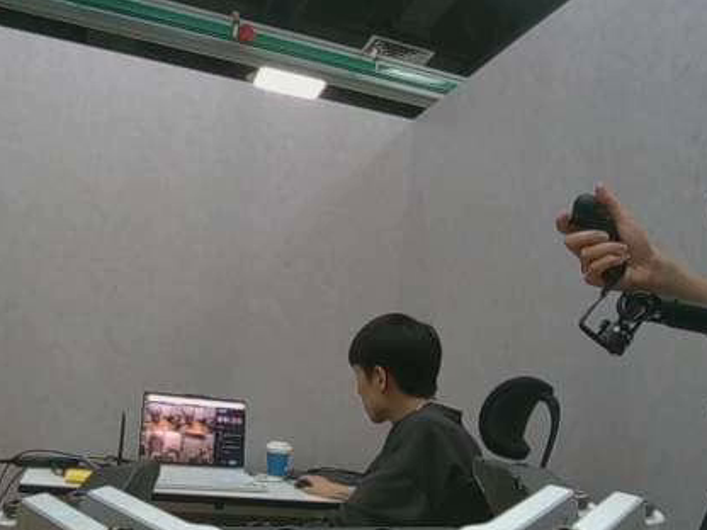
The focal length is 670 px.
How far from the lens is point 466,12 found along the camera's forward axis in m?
5.676

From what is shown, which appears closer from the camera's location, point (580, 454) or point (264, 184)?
point (580, 454)

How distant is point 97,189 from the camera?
7.558 feet

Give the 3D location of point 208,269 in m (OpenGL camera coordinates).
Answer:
(-0.534, -0.016, -2.413)

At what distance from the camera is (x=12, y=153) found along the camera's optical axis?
7.259 ft

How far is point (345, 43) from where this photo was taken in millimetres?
5753

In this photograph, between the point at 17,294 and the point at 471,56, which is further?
the point at 471,56

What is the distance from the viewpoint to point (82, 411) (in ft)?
7.121

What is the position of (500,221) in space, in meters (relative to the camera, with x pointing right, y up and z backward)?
(0.443, 0.129, -2.100)

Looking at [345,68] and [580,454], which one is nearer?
[580,454]

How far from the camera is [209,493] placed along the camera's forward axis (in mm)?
1801

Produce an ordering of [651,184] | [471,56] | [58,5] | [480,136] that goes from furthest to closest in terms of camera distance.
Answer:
[471,56] → [58,5] → [480,136] → [651,184]

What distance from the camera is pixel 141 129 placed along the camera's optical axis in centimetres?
239.4

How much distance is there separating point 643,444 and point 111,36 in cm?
445.5

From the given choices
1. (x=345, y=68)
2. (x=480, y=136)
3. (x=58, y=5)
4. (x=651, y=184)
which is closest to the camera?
(x=651, y=184)

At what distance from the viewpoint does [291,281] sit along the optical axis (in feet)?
8.294

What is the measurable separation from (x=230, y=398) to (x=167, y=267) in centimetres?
52.8

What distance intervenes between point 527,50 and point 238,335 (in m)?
1.340

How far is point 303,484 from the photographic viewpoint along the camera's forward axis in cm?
206.3

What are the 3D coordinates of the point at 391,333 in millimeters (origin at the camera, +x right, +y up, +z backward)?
(84, -156, -1506)

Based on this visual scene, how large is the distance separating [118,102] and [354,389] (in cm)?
137.4

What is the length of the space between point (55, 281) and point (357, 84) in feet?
9.980

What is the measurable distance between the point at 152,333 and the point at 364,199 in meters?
0.987
